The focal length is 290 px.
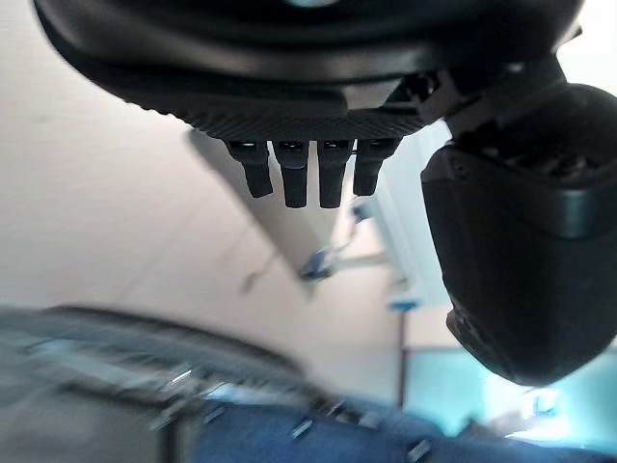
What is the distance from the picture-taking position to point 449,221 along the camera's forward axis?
0.10 m

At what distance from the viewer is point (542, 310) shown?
95mm

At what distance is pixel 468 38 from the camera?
4.5 centimetres

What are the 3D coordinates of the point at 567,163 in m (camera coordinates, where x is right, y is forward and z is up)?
(0.056, 0.067, 0.018)

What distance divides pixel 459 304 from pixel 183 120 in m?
0.12

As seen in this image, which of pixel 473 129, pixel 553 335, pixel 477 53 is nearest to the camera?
pixel 477 53

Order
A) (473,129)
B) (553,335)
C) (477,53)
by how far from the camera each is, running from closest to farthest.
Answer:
(477,53), (473,129), (553,335)

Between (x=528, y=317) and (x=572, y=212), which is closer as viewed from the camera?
(x=572, y=212)

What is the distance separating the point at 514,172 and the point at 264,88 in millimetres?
61

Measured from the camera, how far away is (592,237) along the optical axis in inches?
2.85

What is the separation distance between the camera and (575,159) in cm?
6.7

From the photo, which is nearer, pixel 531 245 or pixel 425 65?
pixel 425 65

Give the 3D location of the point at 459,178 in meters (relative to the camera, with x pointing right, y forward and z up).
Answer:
(0.040, 0.086, 0.019)

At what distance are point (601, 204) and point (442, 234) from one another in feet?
0.15

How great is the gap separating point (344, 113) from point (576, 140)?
0.06 meters

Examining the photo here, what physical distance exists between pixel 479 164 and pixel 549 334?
6.7cm

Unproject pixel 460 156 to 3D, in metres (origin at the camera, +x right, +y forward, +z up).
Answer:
(0.039, 0.081, 0.024)

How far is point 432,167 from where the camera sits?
3.75 inches

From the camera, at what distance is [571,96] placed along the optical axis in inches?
2.64

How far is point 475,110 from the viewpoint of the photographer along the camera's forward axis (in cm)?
6.2

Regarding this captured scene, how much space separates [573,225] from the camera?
69mm

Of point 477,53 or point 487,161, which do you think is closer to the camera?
point 477,53

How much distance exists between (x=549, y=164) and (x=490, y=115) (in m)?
0.02
